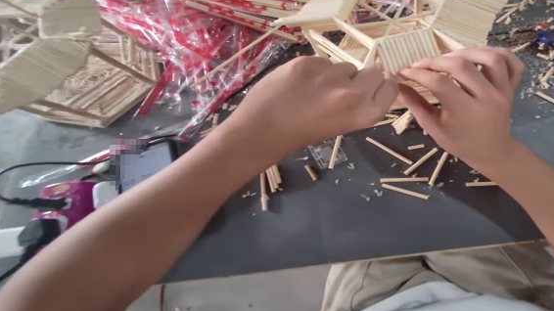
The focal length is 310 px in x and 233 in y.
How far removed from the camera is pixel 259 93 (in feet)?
0.71

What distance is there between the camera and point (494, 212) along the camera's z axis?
0.27 m

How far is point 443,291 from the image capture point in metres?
0.35

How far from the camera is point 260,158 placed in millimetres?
236

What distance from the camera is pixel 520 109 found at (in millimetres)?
289

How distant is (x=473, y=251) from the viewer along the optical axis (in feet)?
1.08

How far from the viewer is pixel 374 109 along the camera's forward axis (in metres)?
0.20

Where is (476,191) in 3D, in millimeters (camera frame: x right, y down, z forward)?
(208, 55, 285)

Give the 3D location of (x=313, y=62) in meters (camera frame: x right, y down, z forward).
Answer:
(0.023, -0.079, 0.197)

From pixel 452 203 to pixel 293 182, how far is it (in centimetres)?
18.3

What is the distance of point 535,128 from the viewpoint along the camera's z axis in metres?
0.28

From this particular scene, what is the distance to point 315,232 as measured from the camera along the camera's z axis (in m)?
0.35

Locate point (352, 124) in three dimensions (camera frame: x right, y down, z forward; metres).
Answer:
(0.051, -0.028, 0.203)
